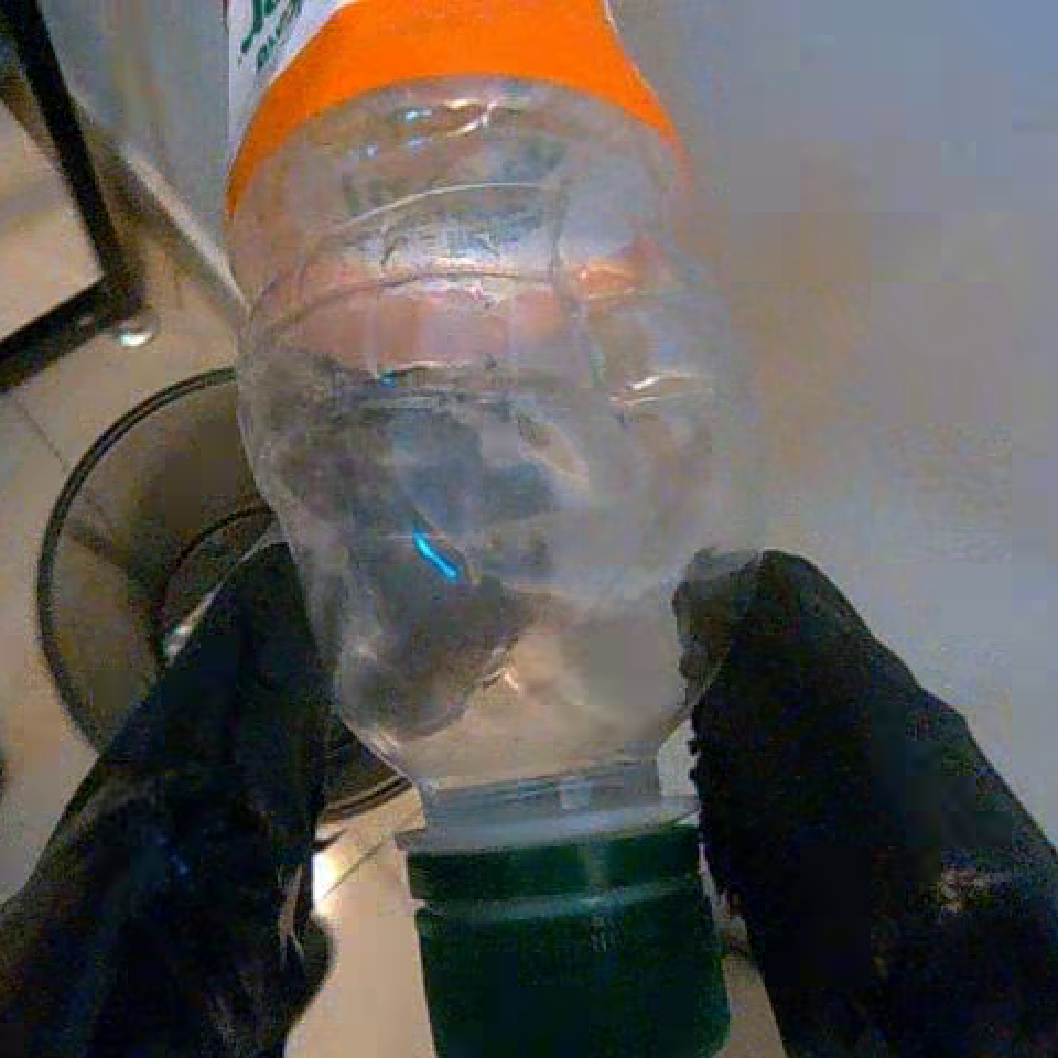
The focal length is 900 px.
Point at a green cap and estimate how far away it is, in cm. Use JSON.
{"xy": [563, 948], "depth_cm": 7.1}
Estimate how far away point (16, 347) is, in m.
0.700
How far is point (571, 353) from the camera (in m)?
0.081
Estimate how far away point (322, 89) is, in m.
0.093
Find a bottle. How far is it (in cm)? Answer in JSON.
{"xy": [494, 408], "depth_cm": 7.9}
